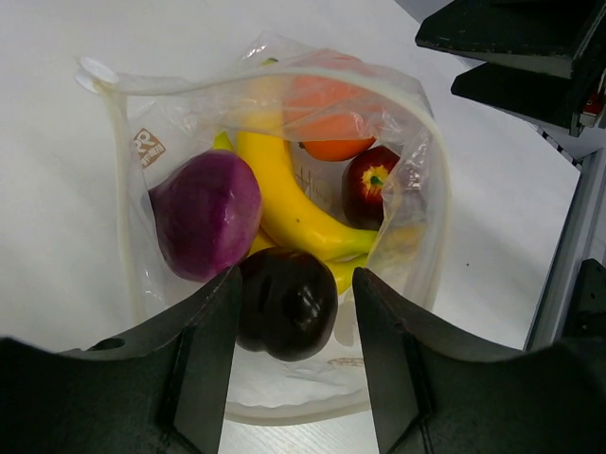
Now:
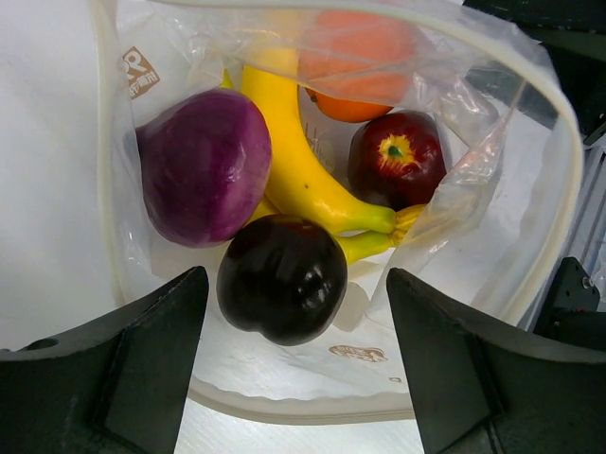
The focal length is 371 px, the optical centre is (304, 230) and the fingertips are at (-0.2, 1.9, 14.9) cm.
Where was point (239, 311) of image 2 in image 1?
[245, 334]
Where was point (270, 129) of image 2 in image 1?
[258, 176]
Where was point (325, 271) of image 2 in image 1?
[314, 292]
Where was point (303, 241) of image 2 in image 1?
[292, 267]
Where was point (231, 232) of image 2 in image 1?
[230, 265]
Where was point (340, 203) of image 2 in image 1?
[331, 232]
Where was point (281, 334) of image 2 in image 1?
[283, 351]
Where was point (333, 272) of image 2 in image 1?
[323, 292]
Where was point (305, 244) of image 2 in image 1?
[294, 269]
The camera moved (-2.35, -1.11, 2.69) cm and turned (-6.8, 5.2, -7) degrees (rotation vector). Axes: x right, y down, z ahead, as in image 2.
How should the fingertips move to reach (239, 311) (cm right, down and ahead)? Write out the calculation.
Same point in image 1: (245, 334)
Lens distortion: small
Without the rotation = (245, 334) rotated by (6.8, -5.2, 7) degrees = (202, 280)
Disparity in x = 202 - 239 = -37 px
Pixels from centre = 202 - 304 = -102 px
Depth = (focal length * move right - pixels from centre * move ahead) / disparity = (371 * (-2.35) - (-102) * 2.69) / (-37) = (-871.85 - (-274.38)) / (-37) = -597.47 / (-37) = 16.1 cm
Right of the camera = (x - centre x) * depth / focal length = (239 - 304) * 16.1 / 371 = -2.8 cm
Down from the camera = (y - centre y) * depth / focal length = (311 - 230) * 16.1 / 371 = 3.5 cm
Offset = (right, down, depth) - fingertips = (-2.8, 3.5, 16.1) - (-0.2, 1.9, 14.9) = (-2.6, 1.6, 1.2) cm
Is that point where the fingertips would close? no
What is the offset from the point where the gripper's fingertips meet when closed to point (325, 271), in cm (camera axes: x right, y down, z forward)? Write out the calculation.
Same point in image 1: (314, 292)
Lens distortion: small
Without the rotation = (314, 292) rotated by (6.8, -5.2, 7) degrees = (276, 246)
Disparity in x = 276 - 325 = -49 px
Pixels from centre = 276 - 304 = -28 px
Depth = (focal length * move right - pixels from centre * move ahead) / disparity = (371 * (-2.35) - (-28) * 2.69) / (-49) = (-871.85 - (-75.32)) / (-49) = -796.53 / (-49) = 16.3 cm
Right of the camera = (x - centre x) * depth / focal length = (325 - 304) * 16.3 / 371 = 0.9 cm
Down from the camera = (y - centre y) * depth / focal length = (271 - 230) * 16.3 / 371 = 1.8 cm
Offset = (right, down, depth) - fingertips = (0.9, 1.8, 16.3) - (-0.2, 1.9, 14.9) = (1.1, -0.1, 1.4) cm
Is that point where the fingertips would close? maybe
